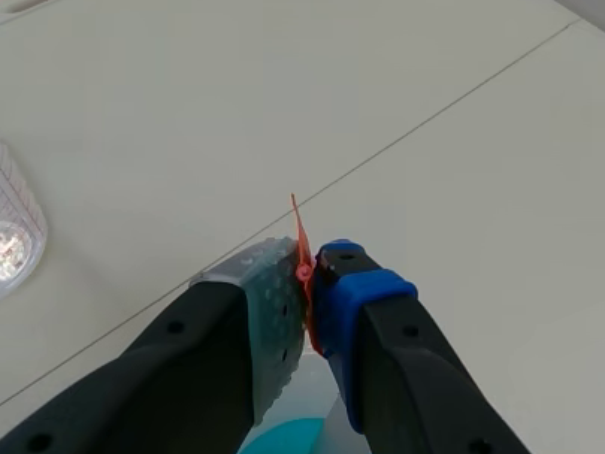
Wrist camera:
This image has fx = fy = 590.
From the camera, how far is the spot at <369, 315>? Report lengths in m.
0.10 m or so.
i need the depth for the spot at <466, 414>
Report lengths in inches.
I'd say 3 in.
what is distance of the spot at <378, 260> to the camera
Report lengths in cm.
Looks like 32 cm.
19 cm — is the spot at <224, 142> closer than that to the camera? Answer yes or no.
No.
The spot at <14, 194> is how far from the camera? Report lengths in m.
0.29 m or so.
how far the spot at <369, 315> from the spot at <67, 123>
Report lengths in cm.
Close to 34 cm.
